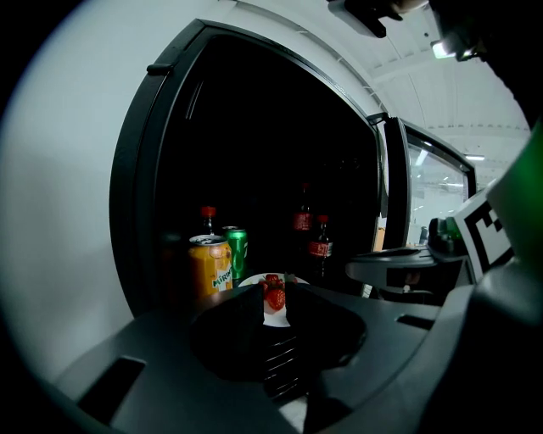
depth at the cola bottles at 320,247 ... 26.9 cm.
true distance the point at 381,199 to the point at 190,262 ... 35.7 cm.
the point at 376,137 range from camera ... 20.2 cm.
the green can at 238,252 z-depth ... 26.3 cm.
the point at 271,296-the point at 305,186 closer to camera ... The point at 271,296.
